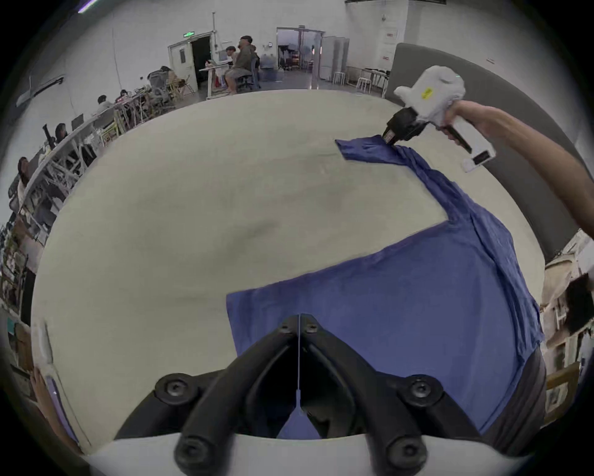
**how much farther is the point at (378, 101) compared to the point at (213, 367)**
Approximately 26.3 in

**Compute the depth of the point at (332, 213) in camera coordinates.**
Approximately 9.7 in

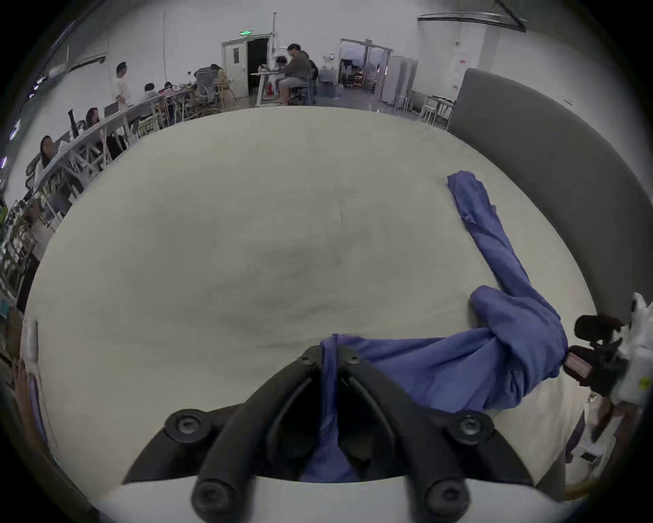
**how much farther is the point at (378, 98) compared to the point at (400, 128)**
Approximately 170.4 in

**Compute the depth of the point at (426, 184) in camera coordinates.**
Approximately 14.7 in

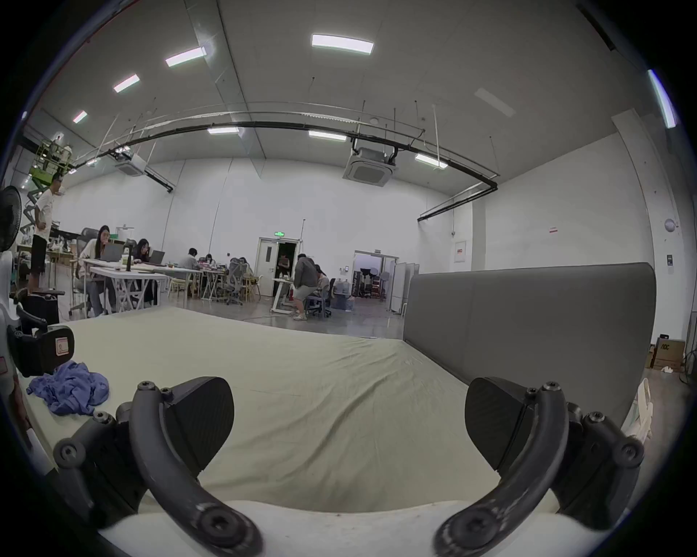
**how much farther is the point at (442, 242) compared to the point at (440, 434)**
Approximately 299.5 in

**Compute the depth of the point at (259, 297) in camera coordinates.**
Approximately 253.6 in

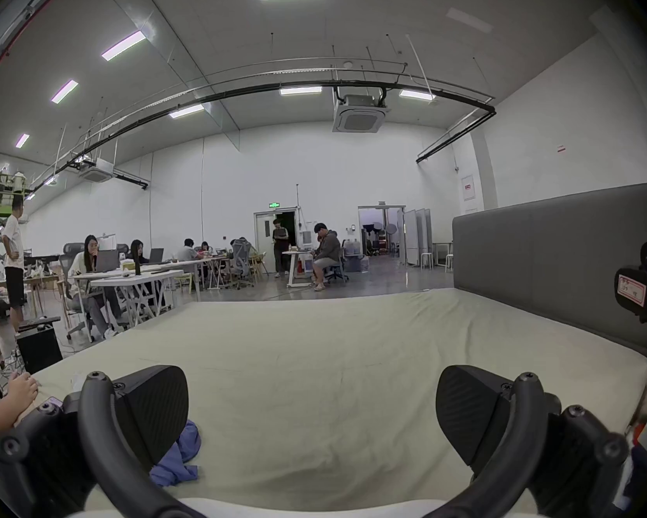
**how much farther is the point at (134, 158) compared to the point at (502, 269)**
Approximately 218.7 in

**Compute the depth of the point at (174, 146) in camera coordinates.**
Approximately 260.8 in

